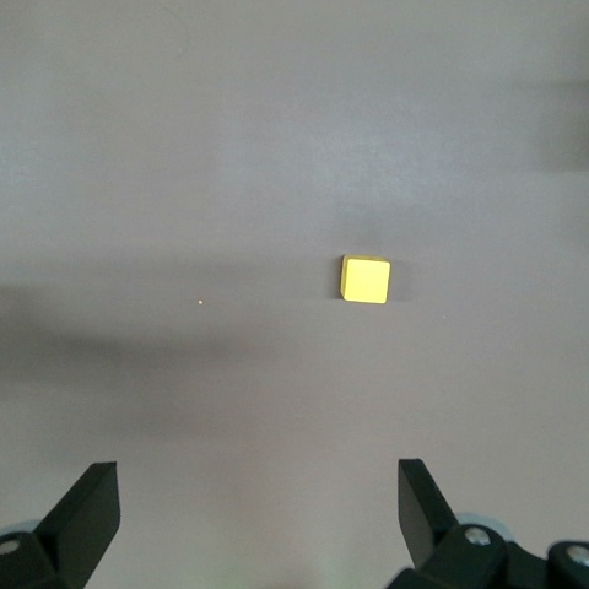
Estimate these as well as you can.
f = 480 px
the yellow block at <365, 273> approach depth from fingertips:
0.401 meters
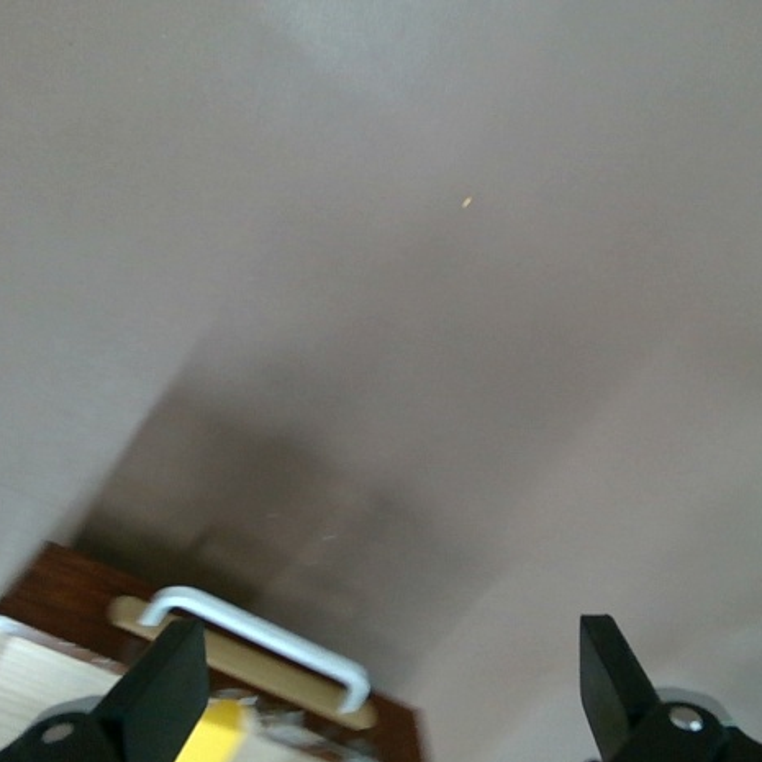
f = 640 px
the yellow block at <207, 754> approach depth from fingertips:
0.249 meters
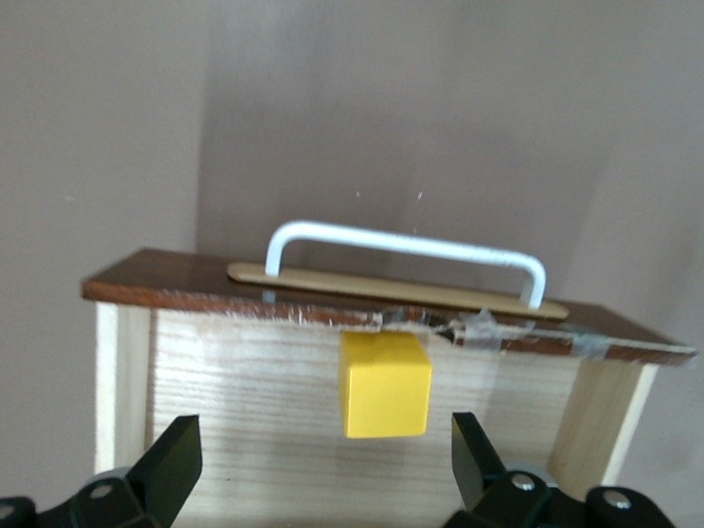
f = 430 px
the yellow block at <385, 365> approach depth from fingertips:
0.066 meters
